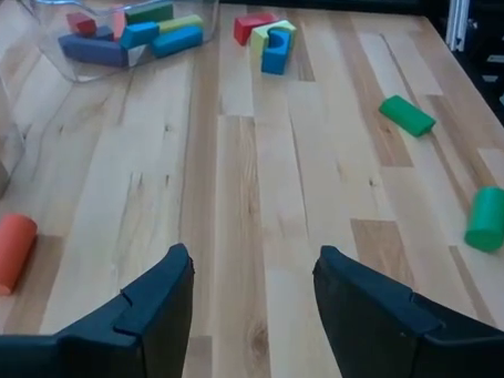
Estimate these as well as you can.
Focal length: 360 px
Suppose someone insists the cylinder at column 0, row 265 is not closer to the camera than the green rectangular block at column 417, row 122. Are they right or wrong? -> wrong
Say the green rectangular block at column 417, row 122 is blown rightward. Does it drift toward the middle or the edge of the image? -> the edge
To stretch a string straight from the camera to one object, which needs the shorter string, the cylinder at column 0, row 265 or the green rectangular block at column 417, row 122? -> the cylinder
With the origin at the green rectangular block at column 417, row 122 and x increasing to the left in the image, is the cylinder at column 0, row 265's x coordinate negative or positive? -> positive
